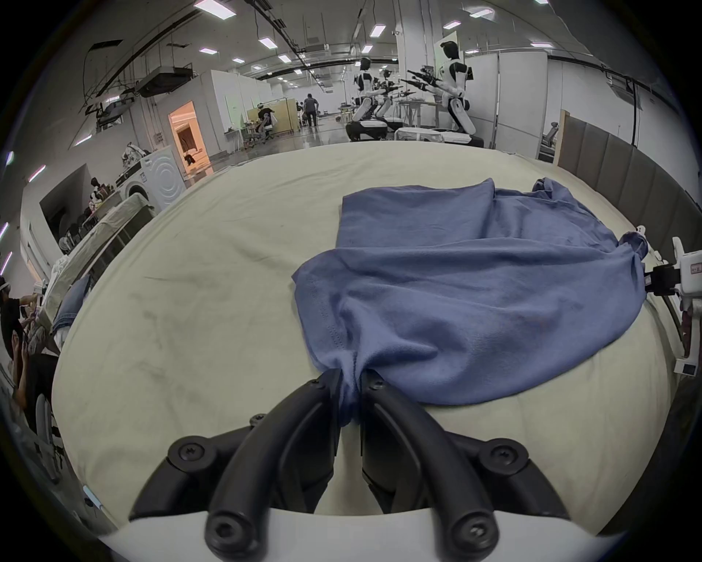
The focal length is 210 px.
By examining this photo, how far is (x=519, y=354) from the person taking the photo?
10.4cm

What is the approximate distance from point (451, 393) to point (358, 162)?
1.737 feet

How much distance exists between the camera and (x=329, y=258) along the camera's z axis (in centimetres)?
17.3

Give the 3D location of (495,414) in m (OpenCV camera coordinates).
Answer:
(0.094, 0.086, 0.095)

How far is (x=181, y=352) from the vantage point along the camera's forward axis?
0.148 meters

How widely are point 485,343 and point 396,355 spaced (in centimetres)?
5.8

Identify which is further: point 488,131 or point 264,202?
point 488,131

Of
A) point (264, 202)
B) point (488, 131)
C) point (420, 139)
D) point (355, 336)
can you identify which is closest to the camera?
point (355, 336)

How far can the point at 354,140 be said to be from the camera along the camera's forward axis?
3.102 metres

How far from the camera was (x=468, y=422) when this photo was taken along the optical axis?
3.84 inches

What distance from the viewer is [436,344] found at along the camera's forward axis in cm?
11.9

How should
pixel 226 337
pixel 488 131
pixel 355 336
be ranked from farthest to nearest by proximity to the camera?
pixel 488 131
pixel 226 337
pixel 355 336

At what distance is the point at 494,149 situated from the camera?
2.357m

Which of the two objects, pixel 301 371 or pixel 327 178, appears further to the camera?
pixel 327 178

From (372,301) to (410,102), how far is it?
414.3 cm

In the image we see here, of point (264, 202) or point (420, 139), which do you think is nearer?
point (264, 202)

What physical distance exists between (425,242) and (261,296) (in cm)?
16.6

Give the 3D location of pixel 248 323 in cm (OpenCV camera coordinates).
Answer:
(-9.1, 3.7, 16.7)

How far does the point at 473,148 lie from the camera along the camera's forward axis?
0.684 meters

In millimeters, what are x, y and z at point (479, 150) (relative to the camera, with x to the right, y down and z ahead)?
(538, -552, 652)

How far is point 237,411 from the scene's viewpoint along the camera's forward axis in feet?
0.375

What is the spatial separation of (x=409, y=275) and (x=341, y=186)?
0.876 ft

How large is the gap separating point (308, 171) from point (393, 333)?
477mm
